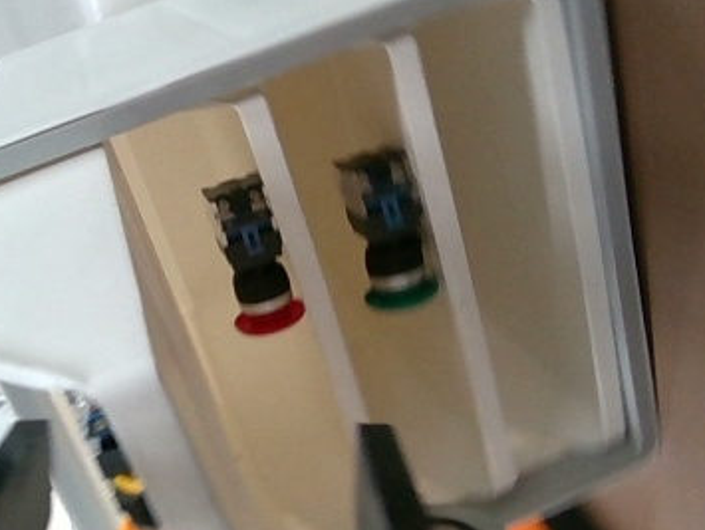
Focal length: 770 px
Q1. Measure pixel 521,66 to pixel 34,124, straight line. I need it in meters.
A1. approximately 0.220 m

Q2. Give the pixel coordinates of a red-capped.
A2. 259,274

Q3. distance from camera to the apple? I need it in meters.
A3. can't see any apple

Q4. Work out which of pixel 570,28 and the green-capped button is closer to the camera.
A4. pixel 570,28

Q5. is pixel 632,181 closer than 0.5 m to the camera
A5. yes

